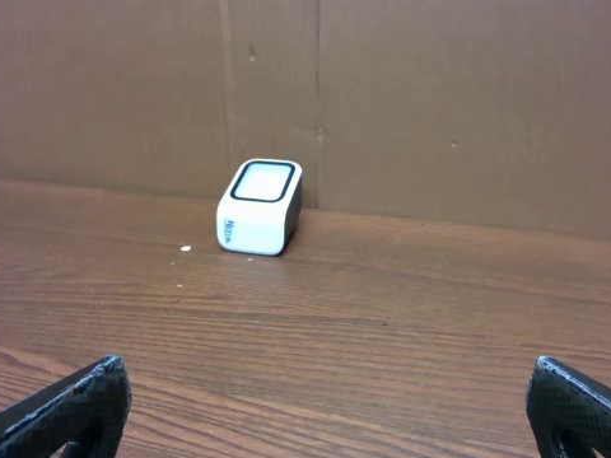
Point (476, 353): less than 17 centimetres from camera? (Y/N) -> N
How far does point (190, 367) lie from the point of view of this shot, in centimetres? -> Around 35.6 centimetres.
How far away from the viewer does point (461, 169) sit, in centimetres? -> It's 58.1 centimetres away.
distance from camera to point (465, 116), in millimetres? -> 552 millimetres or so.
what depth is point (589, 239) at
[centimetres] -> Looks like 55.7 centimetres.
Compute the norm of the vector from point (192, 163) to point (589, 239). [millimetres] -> Around 616 millimetres.
